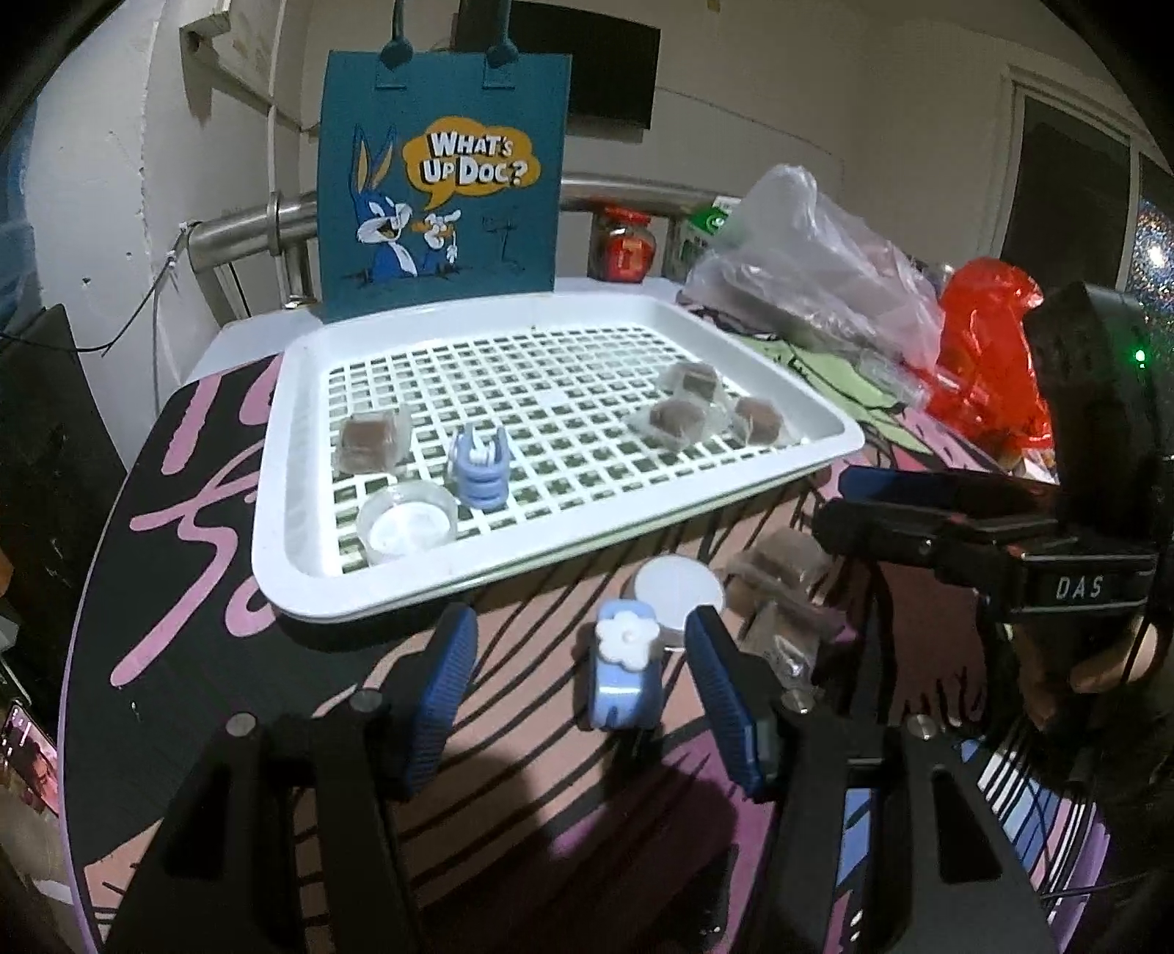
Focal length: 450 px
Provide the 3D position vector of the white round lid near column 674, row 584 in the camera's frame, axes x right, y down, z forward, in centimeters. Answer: (3.6, 3.4, 16.9)
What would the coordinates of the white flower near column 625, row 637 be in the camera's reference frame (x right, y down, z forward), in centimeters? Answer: (1.3, 4.3, 13.4)
